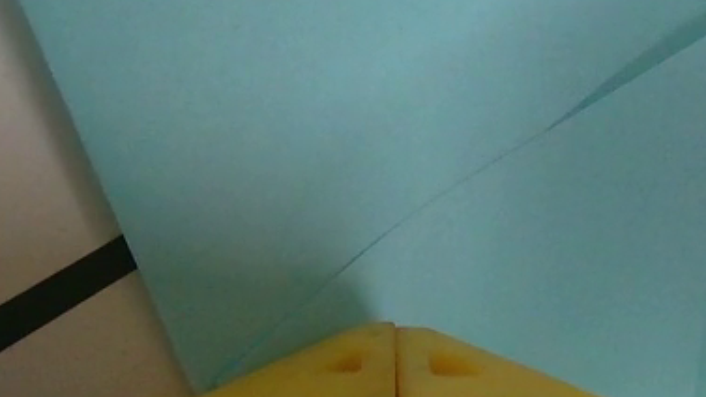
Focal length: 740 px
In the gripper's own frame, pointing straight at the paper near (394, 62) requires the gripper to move up.
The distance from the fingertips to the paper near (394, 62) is 3.9cm.
